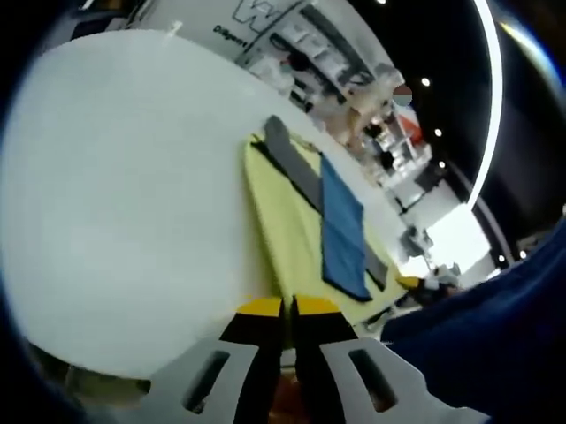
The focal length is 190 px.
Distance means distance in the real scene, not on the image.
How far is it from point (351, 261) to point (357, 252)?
1.56 inches

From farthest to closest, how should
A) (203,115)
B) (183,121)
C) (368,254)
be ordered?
(368,254), (203,115), (183,121)

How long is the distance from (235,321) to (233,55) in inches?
112.01

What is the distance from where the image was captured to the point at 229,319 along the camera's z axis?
94 millimetres

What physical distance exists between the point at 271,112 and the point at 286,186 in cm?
36.4

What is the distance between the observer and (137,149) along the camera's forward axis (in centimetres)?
11.0

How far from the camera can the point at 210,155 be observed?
0.575ft

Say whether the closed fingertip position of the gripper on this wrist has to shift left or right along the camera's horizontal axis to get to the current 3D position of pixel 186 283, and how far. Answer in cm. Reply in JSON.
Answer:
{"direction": "left", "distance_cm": 5.5}

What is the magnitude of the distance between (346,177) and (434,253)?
4.655m

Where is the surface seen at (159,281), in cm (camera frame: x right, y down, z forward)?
(-6.9, 3.7, 7.9)

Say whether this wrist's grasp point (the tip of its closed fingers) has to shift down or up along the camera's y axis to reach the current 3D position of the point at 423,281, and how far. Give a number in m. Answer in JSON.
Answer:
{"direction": "down", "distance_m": 0.095}

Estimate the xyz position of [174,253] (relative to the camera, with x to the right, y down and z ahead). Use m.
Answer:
(-0.067, 0.025, 0.095)

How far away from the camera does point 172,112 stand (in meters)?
0.168

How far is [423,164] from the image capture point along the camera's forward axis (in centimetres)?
427.6

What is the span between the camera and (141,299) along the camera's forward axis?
65mm

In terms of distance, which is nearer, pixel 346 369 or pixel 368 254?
pixel 346 369

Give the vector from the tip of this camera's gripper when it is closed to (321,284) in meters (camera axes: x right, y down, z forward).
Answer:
(0.034, 0.016, 0.038)

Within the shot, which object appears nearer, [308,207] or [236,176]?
[236,176]

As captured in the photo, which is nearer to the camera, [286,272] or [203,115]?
[286,272]

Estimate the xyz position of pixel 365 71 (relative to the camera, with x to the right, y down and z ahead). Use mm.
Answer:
(1166, -2113, 2042)

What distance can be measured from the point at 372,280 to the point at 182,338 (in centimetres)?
27.3

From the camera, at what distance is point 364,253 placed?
286 mm

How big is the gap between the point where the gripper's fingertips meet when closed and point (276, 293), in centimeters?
1.3

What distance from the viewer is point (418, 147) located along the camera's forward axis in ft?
12.988

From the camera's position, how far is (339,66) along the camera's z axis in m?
1.801

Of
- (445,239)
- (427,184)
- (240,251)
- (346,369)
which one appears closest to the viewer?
(346,369)

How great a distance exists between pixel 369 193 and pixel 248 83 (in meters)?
0.728
